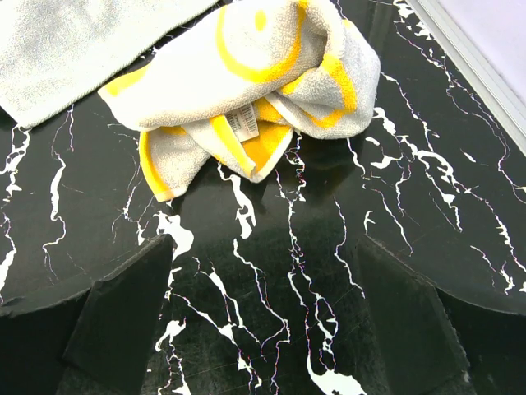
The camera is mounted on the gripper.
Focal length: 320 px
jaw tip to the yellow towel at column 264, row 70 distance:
4.1 inches.
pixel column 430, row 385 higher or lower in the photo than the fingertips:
Lower.
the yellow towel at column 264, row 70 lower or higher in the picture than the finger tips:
Higher.
